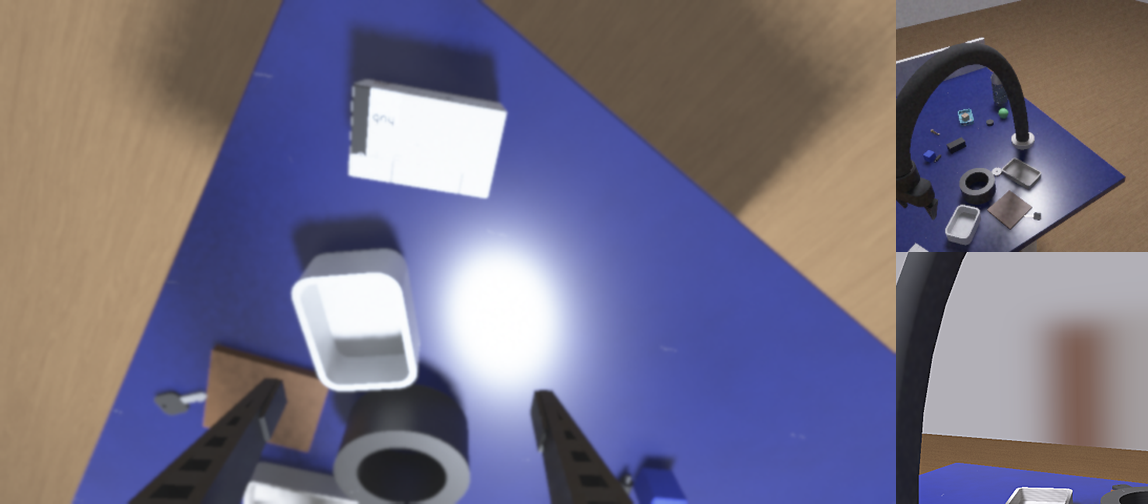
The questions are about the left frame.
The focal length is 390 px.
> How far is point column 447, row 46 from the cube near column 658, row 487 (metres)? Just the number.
0.420
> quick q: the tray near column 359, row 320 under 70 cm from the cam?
Yep.
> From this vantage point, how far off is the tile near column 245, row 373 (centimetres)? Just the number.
32.9
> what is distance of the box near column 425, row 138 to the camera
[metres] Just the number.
0.210
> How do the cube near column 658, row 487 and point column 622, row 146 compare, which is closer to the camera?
point column 622, row 146
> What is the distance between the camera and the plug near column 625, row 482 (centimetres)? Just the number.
38.4
